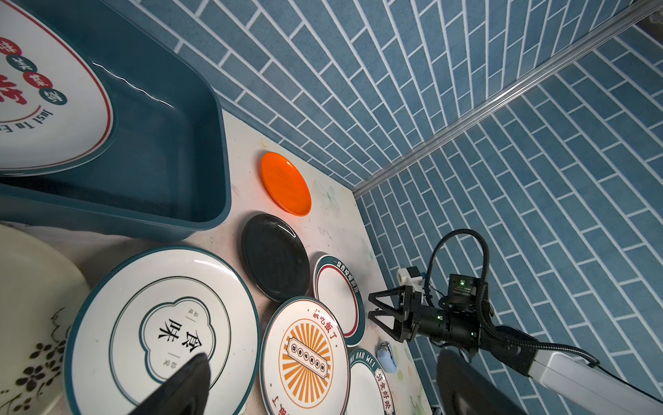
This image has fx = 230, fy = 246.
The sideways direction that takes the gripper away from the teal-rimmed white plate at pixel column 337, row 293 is left.
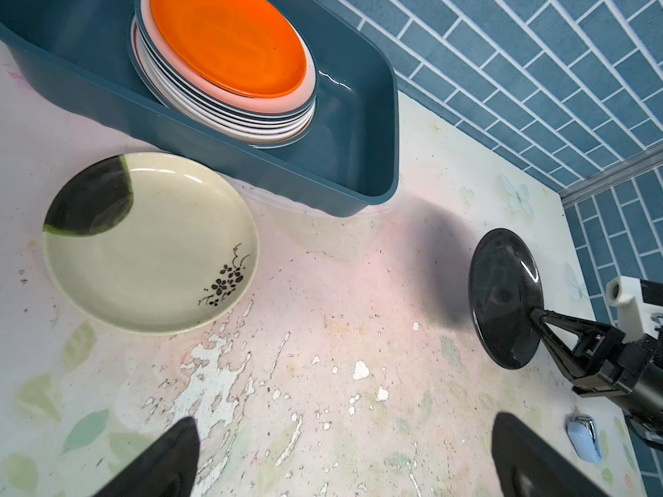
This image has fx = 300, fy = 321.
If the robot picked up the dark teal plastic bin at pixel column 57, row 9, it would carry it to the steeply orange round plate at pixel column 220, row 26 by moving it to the right in the frame.
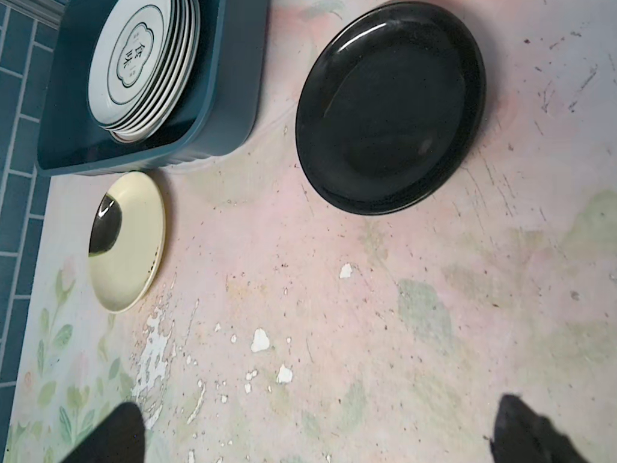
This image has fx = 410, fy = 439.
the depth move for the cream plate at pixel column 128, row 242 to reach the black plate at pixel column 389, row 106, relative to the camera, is closer
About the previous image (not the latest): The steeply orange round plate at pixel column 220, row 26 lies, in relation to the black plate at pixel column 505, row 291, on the left side of it in the image.
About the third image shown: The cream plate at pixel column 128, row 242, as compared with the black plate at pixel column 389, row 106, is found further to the left in the image.
